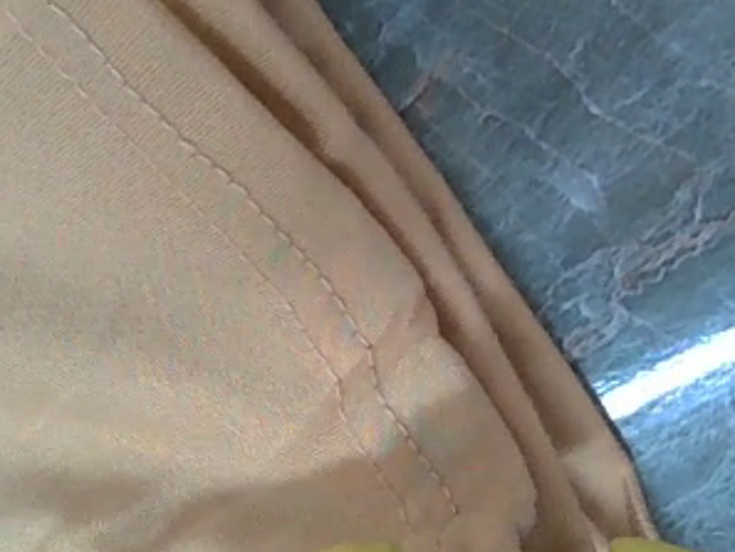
**What is the depth value of point x=63, y=318? Round it.**
About 13 centimetres.

**Check: point x=298, y=80 nearer than 8 centimetres to camera?**
No.

**Quick one: depth of point x=137, y=256? Round it.**
About 13 centimetres.

**Depth of the stitched hem @ x=444, y=451 from the viewer? Round it.**
About 12 centimetres.

**How far does the camera sit from point x=610, y=117? Round it.**
About 12 centimetres.

**What distance separates point x=610, y=117 from the stitched hem @ x=444, y=451? Round it.**
About 5 centimetres.

**Work out how far point x=144, y=129 is from the camera's viewpoint. Round it.**
About 12 centimetres.

**Straight-line distance, point x=154, y=38 to point x=144, y=129? Round it.**
About 1 centimetre.

